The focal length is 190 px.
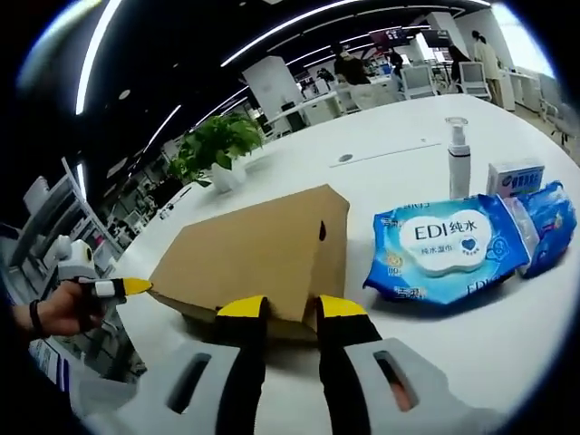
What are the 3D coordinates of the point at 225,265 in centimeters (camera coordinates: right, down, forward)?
(-6.3, 4.9, 17.1)

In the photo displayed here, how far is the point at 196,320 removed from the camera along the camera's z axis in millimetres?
255

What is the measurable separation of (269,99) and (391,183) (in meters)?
5.612

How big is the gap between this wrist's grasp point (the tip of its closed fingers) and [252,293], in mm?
40

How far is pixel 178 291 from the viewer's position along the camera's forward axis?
6.90 inches

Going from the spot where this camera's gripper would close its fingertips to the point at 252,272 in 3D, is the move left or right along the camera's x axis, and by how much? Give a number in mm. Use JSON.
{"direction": "left", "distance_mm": 43}

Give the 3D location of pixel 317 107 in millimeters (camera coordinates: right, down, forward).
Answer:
(428, -1717, 2708)

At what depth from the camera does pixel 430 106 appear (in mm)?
524

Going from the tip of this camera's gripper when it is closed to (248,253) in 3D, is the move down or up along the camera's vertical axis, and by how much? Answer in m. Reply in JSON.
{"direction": "up", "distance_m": 0.020}

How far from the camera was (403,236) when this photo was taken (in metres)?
0.175

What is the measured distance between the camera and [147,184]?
5.020 m

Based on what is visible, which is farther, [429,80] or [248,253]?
[429,80]

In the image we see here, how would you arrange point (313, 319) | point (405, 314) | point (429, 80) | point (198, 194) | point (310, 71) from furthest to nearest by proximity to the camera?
point (310, 71)
point (429, 80)
point (198, 194)
point (405, 314)
point (313, 319)

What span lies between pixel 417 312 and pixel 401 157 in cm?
32.8

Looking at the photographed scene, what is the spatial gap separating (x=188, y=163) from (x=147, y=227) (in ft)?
3.479

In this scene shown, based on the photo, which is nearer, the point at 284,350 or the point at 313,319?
the point at 313,319

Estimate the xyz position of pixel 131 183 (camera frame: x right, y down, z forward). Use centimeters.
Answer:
(-525.6, -101.6, 463.4)

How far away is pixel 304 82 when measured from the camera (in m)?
4.806

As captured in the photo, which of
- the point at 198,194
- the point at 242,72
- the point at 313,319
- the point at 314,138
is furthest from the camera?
the point at 242,72

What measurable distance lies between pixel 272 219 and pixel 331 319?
4.76 inches

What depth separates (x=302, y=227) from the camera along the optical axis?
16.1cm

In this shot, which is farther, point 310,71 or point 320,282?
point 310,71

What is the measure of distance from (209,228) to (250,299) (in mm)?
159

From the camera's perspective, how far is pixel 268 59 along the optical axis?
13.350ft

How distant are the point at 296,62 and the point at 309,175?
6.471 m

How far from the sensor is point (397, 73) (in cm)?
163.8

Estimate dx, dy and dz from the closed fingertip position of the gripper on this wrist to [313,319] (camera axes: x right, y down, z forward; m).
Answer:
(0.003, 0.012, -0.019)
